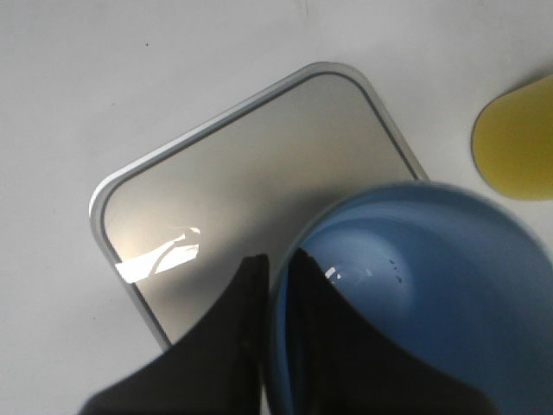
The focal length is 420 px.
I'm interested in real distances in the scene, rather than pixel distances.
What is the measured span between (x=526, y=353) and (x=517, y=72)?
16.7 centimetres

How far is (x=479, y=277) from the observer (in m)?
0.167

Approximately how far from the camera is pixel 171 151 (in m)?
0.182

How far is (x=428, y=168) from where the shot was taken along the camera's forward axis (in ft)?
0.767

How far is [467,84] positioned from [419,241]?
112 mm

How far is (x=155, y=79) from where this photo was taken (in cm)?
21.6

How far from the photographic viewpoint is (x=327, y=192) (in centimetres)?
18.8

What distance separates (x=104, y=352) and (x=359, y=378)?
7.03 inches

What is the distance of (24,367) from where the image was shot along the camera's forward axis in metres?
0.202

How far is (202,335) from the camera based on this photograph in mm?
79

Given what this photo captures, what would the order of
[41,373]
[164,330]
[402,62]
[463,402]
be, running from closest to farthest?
[463,402]
[164,330]
[41,373]
[402,62]

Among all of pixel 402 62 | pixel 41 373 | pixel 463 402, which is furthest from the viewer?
pixel 402 62

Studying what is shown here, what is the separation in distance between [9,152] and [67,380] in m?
0.113

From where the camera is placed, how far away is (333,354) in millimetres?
71

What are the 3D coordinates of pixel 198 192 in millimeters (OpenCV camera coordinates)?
(-34, 2, 183)

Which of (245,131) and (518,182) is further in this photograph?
(518,182)

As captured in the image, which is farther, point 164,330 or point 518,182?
point 518,182

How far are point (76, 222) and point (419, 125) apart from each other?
186 mm

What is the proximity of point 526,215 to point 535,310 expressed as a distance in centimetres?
10.7

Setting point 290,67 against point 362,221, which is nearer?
point 362,221

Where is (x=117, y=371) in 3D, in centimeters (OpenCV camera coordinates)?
(-7.8, 8.9, 20.7)

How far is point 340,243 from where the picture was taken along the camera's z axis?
0.190 meters

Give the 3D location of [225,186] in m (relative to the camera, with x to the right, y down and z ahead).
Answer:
(-0.023, -0.001, 0.184)
